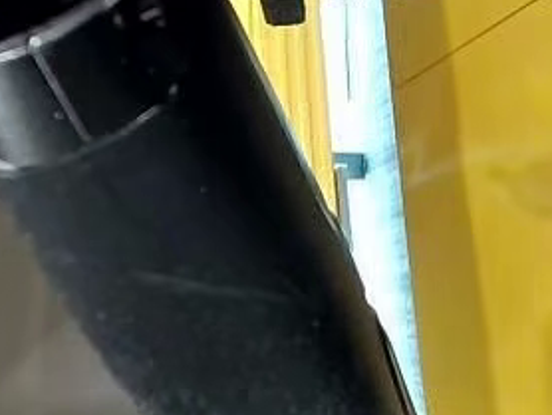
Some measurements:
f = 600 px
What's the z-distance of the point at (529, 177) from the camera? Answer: Depth: 0.654 meters.
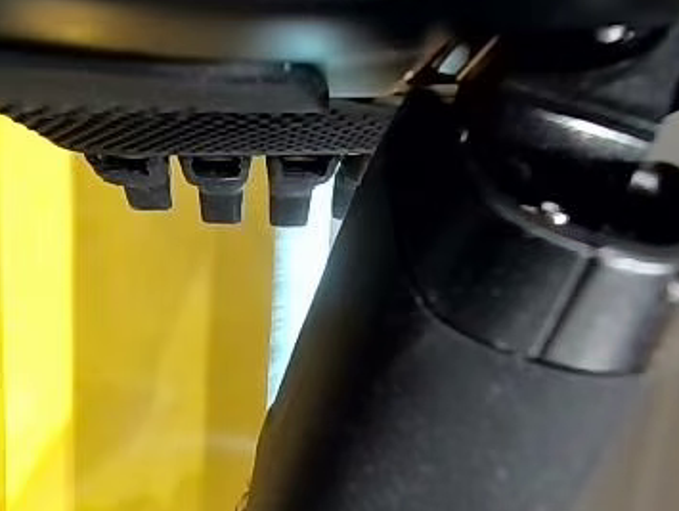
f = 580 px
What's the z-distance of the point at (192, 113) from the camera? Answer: Depth: 0.093 meters.
